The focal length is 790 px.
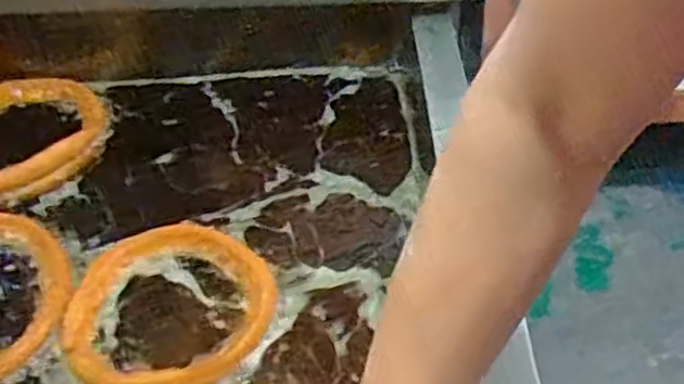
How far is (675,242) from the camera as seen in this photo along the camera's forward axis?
63.72 inches

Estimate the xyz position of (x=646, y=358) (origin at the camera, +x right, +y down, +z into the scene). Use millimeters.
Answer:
(551, 302, 1387)

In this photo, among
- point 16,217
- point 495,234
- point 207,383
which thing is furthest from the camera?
point 16,217

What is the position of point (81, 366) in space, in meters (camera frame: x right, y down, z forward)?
(-0.194, 0.131, 0.616)

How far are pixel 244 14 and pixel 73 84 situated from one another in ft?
0.71

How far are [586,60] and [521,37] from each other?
29 mm

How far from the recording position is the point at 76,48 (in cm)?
88.2

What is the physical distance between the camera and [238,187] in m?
0.78

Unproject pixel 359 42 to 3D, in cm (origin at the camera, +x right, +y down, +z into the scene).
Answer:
(2.0, -16.4, 87.4)

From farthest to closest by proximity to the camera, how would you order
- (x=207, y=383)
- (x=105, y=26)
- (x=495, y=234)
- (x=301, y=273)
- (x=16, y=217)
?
(x=105, y=26)
(x=16, y=217)
(x=301, y=273)
(x=207, y=383)
(x=495, y=234)

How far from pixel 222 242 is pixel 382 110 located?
0.814ft

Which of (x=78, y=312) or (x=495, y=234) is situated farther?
(x=78, y=312)

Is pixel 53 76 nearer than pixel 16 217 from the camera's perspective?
No

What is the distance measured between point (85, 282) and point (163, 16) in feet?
1.00

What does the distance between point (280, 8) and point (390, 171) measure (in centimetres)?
21.0

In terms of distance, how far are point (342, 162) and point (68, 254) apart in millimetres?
261

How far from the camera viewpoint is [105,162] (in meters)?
0.81

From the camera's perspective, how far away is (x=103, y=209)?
0.76 m

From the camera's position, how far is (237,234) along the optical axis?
718 millimetres

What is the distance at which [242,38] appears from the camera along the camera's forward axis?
33.81 inches

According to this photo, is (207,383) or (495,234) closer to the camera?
(495,234)

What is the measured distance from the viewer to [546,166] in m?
0.35

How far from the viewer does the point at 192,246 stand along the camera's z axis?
70.3 centimetres
